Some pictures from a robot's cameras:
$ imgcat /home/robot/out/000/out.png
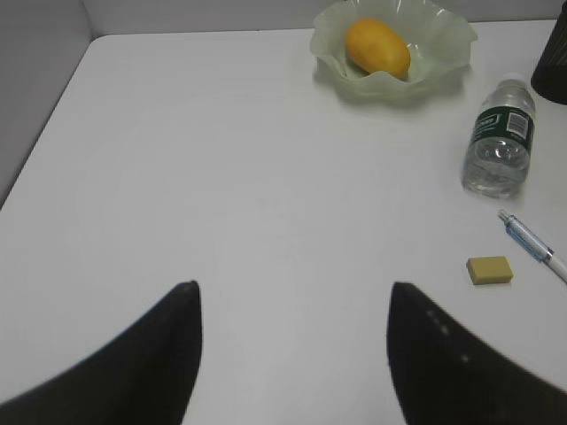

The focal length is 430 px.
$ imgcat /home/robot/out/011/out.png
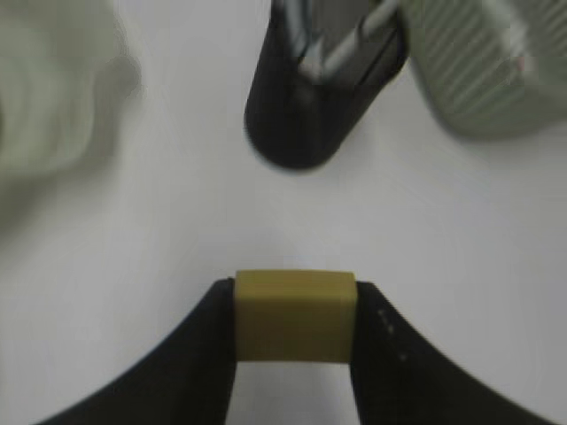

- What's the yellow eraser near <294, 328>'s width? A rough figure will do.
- 29 mm
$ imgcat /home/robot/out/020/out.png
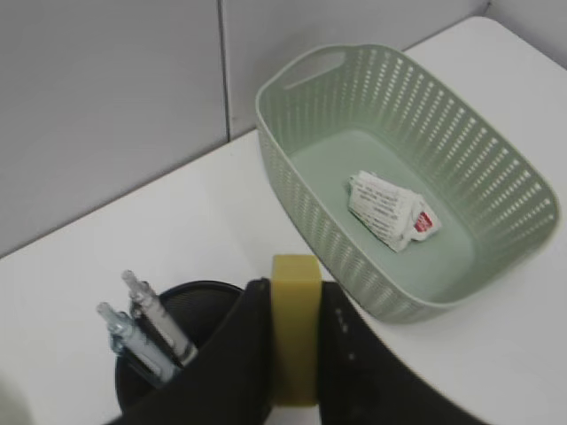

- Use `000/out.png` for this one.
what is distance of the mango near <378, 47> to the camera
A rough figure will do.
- The mango near <378, 47> sits about 556 mm away.
